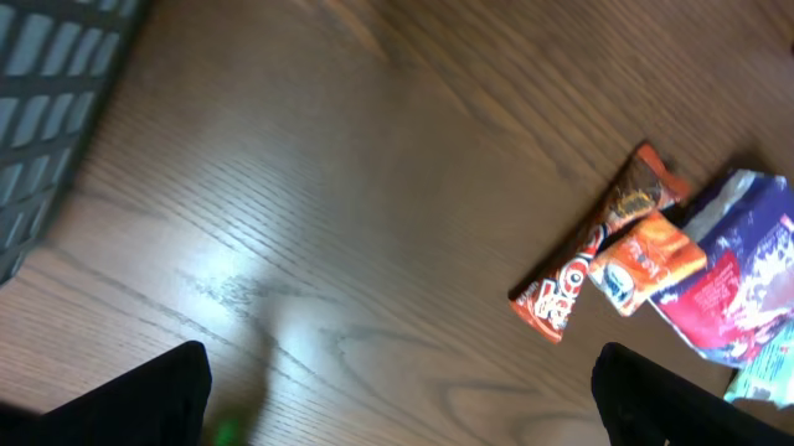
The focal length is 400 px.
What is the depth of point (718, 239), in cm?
31.3
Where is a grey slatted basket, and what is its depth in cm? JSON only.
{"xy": [65, 36], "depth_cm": 17.3}
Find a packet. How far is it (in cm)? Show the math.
Position in the image: (646, 190)
Endpoints: (528, 324), (664, 168)
Apparent size = sqrt((664 - 528)^2 + (324 - 168)^2) = 207 px
Actual size ≈ 17.0 cm
Depth = focal length * actual size / apparent size = 400 * 17.0 / 207 = 32.9 cm
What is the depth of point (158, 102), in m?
0.277
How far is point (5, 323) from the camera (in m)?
0.305
